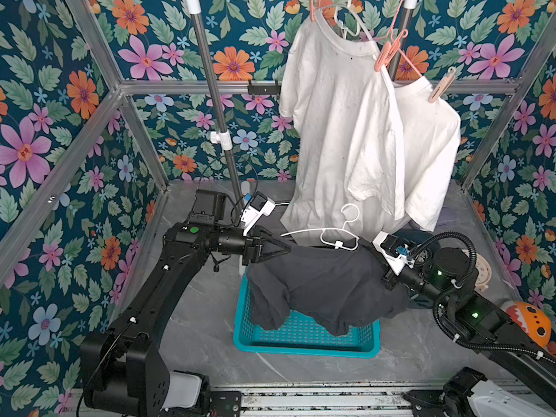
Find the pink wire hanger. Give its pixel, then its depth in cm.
(399, 38), 53.6 cm
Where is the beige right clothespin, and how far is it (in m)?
(447, 79), 0.568 m
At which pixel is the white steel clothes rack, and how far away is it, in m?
(221, 140), 0.778 m
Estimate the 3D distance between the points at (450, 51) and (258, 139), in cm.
64.2
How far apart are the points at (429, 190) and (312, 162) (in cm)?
34.9
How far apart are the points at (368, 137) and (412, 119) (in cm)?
10.1
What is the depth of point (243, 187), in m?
1.165
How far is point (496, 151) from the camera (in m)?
1.095
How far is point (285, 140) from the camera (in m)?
1.127
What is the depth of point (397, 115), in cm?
58.0
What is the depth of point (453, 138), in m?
0.606
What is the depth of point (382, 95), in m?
0.586
